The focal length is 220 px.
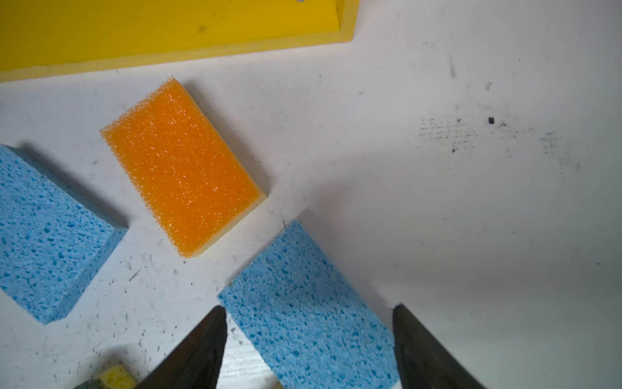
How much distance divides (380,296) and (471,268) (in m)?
0.072

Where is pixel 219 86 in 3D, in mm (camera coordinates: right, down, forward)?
(-80, -87, 193)

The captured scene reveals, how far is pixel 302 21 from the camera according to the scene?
0.615 feet

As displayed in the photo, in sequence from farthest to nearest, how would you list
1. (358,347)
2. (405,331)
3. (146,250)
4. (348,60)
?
(348,60) → (146,250) → (358,347) → (405,331)

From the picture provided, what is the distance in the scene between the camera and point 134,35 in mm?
189

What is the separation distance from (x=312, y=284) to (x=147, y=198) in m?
0.133

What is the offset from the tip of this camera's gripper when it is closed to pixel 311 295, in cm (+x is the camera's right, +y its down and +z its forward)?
(0.2, 1.9, 6.2)

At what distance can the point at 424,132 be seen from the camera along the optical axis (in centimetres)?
18.2

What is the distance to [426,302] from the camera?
0.162 meters

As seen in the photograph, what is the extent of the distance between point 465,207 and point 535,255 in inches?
2.35

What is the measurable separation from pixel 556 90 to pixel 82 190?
1.333 feet

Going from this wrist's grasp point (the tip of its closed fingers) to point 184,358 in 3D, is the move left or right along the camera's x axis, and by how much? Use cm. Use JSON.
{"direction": "left", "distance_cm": 3.7}

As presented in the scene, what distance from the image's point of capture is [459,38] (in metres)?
0.195

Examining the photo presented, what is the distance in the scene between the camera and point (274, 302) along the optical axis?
0.509ft

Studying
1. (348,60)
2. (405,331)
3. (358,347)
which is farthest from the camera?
(348,60)

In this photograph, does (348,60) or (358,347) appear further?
(348,60)

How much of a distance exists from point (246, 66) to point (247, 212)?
12.3 cm

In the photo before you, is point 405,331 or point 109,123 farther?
point 109,123

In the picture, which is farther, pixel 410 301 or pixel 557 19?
pixel 557 19

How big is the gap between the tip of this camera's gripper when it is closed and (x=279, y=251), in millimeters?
69

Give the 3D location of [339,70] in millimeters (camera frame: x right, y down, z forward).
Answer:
(26, -100, 192)

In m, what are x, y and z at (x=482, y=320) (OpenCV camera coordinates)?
(0.125, 0.088, 0.159)

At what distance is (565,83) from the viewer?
0.612 feet

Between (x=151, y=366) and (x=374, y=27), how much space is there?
0.314 metres

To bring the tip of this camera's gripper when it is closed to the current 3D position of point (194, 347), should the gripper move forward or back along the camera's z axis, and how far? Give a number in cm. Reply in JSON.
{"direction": "back", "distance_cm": 2.4}

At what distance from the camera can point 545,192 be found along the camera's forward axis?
0.173 m

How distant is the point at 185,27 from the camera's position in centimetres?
18.9
